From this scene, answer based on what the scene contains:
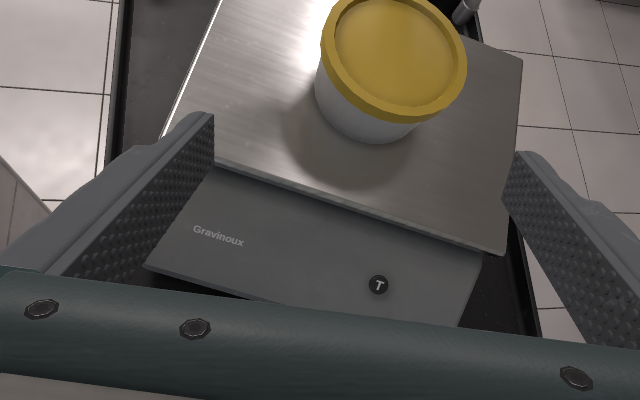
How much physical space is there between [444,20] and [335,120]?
4.94 inches

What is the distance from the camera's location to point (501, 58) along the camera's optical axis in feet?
1.65

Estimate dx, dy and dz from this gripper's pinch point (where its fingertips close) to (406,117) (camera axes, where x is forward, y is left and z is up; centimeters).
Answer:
(15.7, -4.9, 4.5)

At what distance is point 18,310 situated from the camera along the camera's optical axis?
2.85 inches

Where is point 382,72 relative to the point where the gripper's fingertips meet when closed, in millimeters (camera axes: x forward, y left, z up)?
(168, -32, 83)

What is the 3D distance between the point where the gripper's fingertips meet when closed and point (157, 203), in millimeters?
92

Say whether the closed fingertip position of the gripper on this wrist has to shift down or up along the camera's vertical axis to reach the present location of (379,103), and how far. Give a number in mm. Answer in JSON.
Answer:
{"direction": "up", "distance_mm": 55}

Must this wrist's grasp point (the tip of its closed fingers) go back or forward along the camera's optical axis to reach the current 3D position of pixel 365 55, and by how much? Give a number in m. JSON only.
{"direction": "forward", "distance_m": 0.169}

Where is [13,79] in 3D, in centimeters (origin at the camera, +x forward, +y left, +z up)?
(132.7, 86.3, 33.9)

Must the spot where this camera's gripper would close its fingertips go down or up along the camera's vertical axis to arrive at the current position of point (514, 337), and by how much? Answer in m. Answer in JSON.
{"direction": "down", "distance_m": 0.042}

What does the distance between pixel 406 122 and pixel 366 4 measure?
0.11 m

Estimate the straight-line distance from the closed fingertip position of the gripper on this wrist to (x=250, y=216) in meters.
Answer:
0.22

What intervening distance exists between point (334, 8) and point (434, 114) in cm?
11.7

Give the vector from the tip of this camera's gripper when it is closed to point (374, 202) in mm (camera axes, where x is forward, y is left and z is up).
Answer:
(202, -30, -21)

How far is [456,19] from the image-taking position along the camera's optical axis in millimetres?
643

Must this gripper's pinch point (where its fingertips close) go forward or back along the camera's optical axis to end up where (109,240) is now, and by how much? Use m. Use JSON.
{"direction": "back", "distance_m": 0.089}

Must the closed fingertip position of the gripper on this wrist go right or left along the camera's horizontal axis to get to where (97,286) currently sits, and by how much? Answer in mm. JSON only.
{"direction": "left", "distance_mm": 55}

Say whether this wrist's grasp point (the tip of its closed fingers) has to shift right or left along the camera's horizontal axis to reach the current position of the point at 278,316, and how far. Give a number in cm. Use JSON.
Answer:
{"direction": "left", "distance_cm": 2.4}

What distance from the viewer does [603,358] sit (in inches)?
2.99

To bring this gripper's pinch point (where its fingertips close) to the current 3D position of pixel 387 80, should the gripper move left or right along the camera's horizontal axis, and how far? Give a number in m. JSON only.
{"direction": "right", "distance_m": 0.036}
